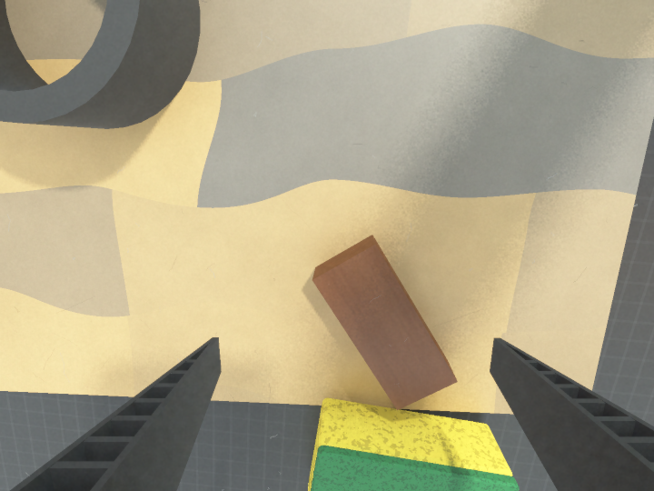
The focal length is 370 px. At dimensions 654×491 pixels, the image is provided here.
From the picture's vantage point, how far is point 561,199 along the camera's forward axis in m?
0.17

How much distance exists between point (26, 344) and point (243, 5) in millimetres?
209

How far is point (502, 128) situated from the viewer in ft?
0.54

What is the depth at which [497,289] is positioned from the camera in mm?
185

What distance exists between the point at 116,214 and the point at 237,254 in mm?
62

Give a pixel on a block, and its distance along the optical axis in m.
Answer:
(383,323), 0.172 m

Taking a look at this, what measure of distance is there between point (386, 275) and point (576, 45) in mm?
124

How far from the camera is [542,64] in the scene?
15.8cm

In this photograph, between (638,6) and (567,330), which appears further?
(567,330)

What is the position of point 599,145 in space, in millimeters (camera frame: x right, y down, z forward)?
(120, -44, 165)

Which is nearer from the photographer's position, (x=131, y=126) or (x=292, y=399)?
(x=131, y=126)

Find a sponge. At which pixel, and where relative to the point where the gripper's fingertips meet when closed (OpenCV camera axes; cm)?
(403,452), offset (2.5, 5.4, 2.8)

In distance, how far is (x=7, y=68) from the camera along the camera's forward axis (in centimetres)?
15.4

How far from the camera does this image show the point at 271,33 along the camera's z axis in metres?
0.16

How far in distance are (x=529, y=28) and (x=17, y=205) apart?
250 millimetres

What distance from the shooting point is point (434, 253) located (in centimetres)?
18.2

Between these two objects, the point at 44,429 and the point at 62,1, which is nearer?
the point at 62,1

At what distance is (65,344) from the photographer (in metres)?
0.21

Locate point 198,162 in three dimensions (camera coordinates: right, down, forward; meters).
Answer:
(-0.060, -0.039, 0.176)
